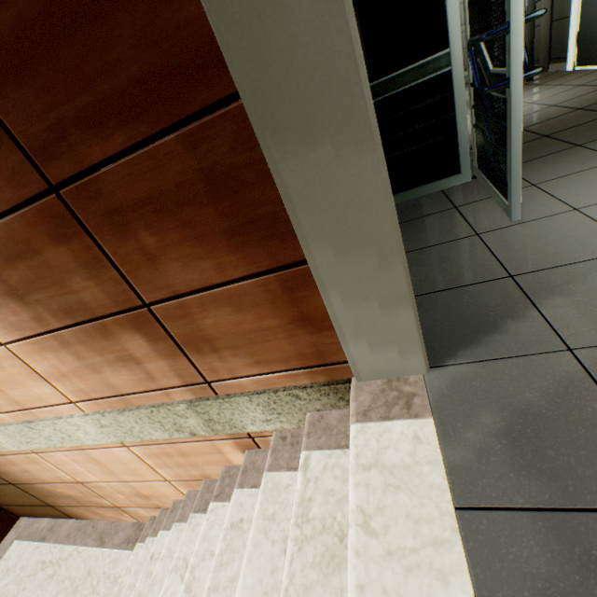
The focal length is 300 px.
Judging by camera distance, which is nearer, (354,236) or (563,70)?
(354,236)

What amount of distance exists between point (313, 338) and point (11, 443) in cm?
268

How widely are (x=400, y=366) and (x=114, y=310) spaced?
1233 millimetres

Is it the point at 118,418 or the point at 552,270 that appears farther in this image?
the point at 118,418

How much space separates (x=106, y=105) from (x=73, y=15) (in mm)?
184

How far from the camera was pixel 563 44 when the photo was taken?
4.46 metres

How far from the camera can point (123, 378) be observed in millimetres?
1593

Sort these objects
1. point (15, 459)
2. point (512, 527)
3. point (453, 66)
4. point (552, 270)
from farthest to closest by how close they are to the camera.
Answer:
point (15, 459)
point (453, 66)
point (552, 270)
point (512, 527)

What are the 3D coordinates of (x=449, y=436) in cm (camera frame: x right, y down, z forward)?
(49, 45, 98)

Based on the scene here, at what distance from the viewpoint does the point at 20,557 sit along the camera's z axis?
327 cm

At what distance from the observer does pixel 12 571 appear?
3170mm

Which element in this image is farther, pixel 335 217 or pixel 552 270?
pixel 552 270

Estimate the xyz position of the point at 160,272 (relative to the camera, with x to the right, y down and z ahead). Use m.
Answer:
(-0.52, -0.10, 1.14)

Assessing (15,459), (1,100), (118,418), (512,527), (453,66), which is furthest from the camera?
(15,459)

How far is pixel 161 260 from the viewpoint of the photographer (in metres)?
1.10

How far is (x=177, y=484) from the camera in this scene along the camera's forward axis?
235 centimetres

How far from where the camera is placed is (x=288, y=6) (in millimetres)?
631

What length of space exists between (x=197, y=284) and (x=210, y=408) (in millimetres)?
771

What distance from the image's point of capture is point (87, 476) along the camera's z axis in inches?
100

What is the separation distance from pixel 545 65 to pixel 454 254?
574cm

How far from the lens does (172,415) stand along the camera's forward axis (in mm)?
1685

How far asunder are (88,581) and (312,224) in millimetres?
3982

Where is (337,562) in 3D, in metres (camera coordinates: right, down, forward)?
(0.12, 0.85, 0.96)
